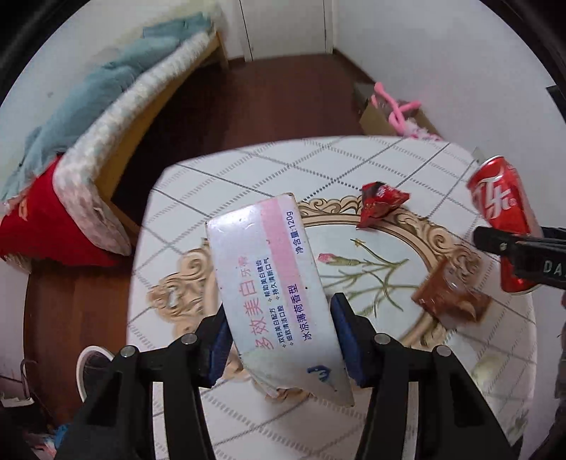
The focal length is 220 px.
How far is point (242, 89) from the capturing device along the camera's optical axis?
1.304 metres

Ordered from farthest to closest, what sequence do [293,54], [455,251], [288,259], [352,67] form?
1. [293,54]
2. [352,67]
3. [455,251]
4. [288,259]

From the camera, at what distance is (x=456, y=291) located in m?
0.169

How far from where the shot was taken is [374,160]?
286 millimetres

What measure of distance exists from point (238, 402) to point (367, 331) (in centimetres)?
17.4

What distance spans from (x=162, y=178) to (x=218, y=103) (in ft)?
4.152

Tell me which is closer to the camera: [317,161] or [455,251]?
[455,251]

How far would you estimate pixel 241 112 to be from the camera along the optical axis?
112.8cm

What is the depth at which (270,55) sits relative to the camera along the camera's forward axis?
5.475 ft

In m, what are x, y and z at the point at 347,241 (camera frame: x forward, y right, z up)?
(0.234, 0.069, -0.002)

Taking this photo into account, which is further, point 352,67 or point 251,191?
point 352,67

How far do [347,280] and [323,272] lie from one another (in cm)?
2.7

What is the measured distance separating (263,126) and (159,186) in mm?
894

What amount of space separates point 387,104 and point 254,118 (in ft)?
2.371

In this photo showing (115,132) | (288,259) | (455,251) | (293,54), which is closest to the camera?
(288,259)

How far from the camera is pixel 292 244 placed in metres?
0.096

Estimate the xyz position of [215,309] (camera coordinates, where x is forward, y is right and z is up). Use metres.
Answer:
(0.215, -0.074, -0.073)

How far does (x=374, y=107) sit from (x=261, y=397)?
1017 mm

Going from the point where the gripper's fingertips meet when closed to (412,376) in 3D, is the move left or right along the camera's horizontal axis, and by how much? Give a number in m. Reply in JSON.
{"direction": "right", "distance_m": 0.047}

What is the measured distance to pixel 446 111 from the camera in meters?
0.571

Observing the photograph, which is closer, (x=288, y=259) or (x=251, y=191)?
(x=288, y=259)

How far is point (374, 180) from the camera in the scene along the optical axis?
269 mm

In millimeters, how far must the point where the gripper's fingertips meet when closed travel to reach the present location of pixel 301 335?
45

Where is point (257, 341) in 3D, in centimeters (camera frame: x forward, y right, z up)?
(8.8, -1.2, -4.5)

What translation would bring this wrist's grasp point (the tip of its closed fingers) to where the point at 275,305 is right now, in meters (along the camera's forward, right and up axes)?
(-0.040, -0.004, 0.007)

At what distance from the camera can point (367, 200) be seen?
0.224m

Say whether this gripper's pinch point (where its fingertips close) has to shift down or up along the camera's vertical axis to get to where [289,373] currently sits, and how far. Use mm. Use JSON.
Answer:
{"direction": "down", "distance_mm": 24}
